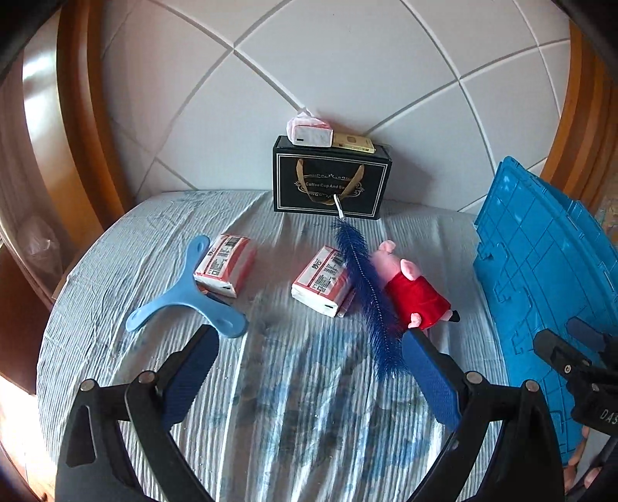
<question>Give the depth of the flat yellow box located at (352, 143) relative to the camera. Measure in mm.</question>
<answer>Approximately 511 mm</answer>
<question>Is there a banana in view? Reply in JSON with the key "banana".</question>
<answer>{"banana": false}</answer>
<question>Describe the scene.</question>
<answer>A surface covered with a crinkled, silvery-blue cloth holds several household items, including wrapped packs, a plush toy and a fluffy duster. A box with a handle stands at the back against a padded, pale wall with diagonal seams. Gripper jaws reach in from the bottom edge, and a bright plastic crate-like object stands on the right.</answer>
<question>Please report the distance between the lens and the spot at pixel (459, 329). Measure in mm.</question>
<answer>Approximately 399 mm</answer>
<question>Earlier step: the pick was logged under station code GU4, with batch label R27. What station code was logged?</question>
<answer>The station code logged was GU4.</answer>
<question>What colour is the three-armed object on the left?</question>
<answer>The three-armed object is light blue.</answer>
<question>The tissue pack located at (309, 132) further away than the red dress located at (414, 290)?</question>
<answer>Yes</answer>
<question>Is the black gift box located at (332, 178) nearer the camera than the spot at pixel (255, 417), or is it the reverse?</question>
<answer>The spot at pixel (255, 417)</answer>
